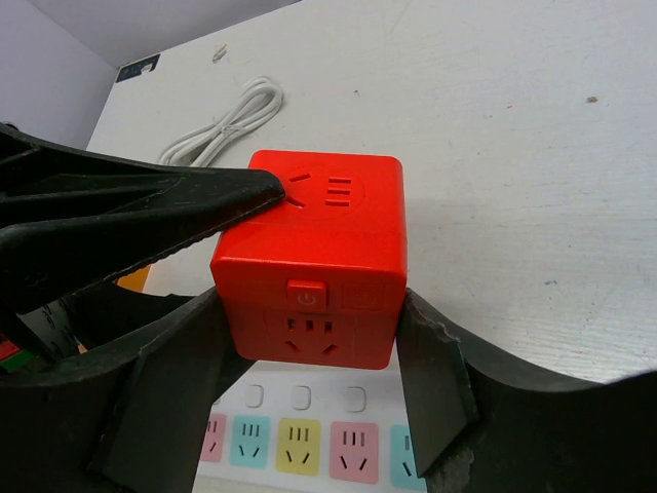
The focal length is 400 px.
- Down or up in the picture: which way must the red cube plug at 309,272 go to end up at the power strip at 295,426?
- down
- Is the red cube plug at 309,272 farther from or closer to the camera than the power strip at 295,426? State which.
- closer
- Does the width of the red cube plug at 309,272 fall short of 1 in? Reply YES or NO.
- NO
